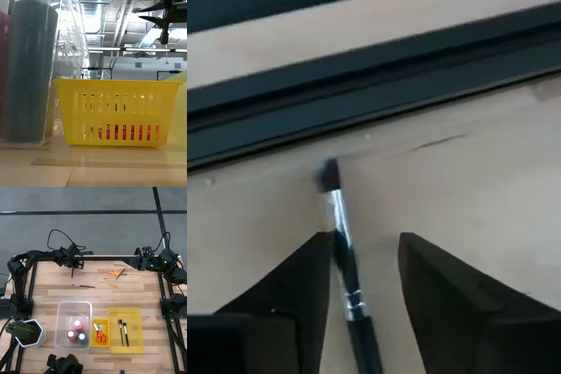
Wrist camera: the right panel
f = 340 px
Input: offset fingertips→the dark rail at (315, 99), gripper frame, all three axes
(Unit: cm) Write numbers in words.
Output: Left two centimetres, up five centimetres, forward one centimetre
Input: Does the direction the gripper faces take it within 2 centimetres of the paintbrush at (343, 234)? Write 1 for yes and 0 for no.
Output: 1
